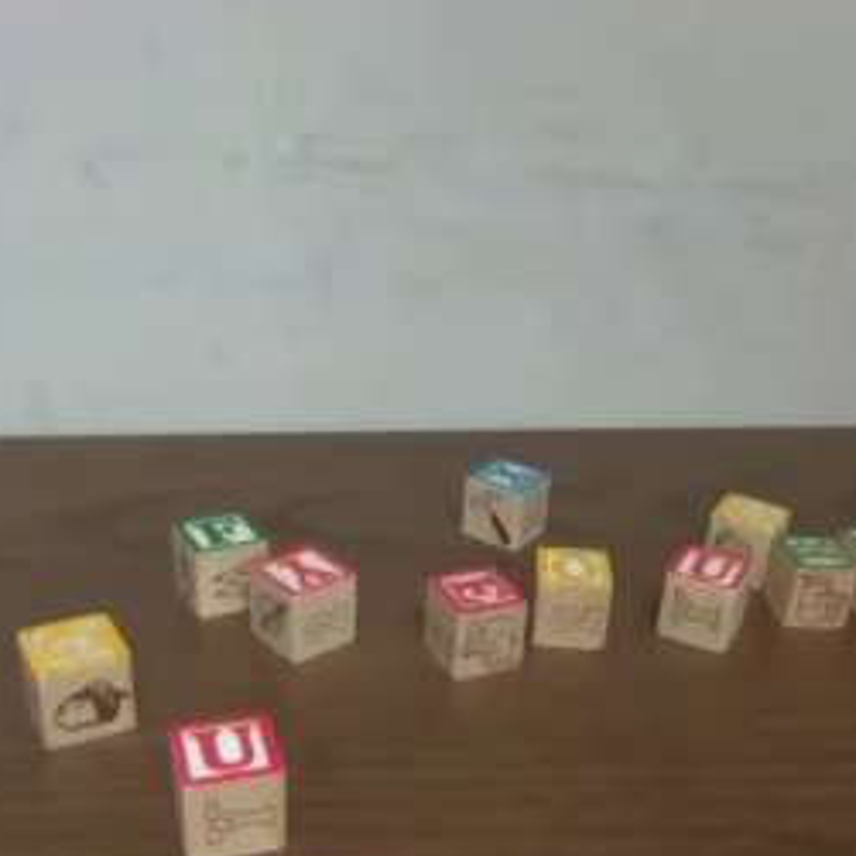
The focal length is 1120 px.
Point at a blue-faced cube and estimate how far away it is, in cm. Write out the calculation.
Pixel: (505, 484)
Endpoints: (506, 460), (506, 549)
Apparent size = 549 - 460 = 89 px
Physical size ≈ 4.1 cm
Depth = focal length · physical size / apparent size = 1120 · 4.1 / 89 = 51.6 cm
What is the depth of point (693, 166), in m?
0.59
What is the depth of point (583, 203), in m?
0.59
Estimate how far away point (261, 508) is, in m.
0.53
